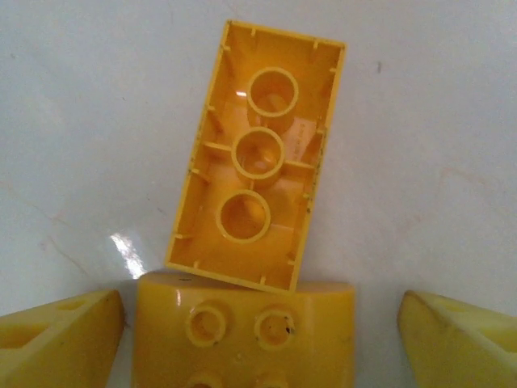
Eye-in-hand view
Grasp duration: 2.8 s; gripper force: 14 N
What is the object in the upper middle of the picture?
It is a toy building brick lying with its hollow underside facing up.
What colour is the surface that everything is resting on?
Pale greyish white
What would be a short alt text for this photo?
Two yellow toy bricks near gripper fingers
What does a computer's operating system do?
It manages the computer's hardware and lets other programs run on it.
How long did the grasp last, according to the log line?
2.8 s
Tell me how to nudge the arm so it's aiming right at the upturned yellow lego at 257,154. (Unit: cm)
0.1 to the left; 4.2 up
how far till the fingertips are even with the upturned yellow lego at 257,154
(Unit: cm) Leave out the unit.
1.7
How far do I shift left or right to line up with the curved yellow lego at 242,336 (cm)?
0.5 to the left
